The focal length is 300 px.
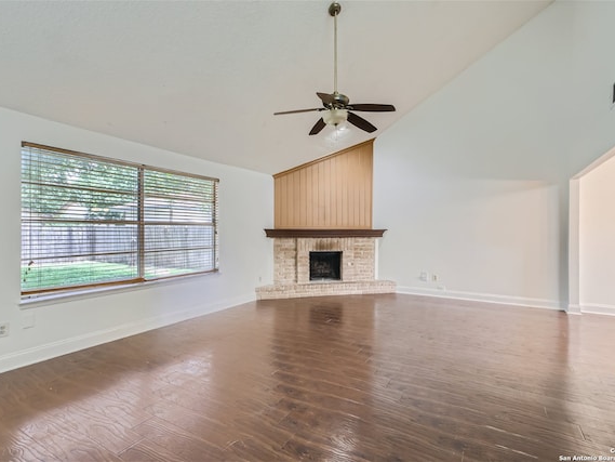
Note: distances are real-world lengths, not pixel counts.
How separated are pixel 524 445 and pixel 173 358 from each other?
2.84 metres

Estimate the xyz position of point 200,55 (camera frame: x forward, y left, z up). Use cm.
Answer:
(261, 91, 150)

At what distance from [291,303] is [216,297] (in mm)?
1239

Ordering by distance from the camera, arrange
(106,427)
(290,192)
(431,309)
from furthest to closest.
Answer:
(290,192) > (431,309) > (106,427)

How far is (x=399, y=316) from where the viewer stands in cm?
433

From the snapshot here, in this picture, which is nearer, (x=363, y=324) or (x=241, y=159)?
(x=363, y=324)

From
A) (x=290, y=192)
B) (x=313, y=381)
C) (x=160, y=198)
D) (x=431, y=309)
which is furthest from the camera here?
(x=290, y=192)

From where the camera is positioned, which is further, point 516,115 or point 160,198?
point 516,115

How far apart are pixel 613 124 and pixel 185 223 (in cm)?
489

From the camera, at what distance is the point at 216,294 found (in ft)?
15.5

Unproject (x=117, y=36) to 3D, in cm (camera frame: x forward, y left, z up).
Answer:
(223, 138, 141)

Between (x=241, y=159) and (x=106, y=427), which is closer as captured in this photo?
(x=106, y=427)

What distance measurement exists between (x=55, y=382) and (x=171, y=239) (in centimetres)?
198

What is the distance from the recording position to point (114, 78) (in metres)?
2.59

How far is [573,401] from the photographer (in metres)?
2.14

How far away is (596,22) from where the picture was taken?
3.36 m

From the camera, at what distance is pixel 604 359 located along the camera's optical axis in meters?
2.85

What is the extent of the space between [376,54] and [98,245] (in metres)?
3.75

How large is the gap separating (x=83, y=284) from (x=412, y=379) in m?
3.37

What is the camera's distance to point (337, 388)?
7.75 feet

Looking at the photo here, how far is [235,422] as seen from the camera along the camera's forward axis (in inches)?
77.5

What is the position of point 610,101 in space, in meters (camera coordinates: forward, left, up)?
(2.87, -2.93, 1.26)

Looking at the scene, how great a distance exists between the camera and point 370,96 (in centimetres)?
422
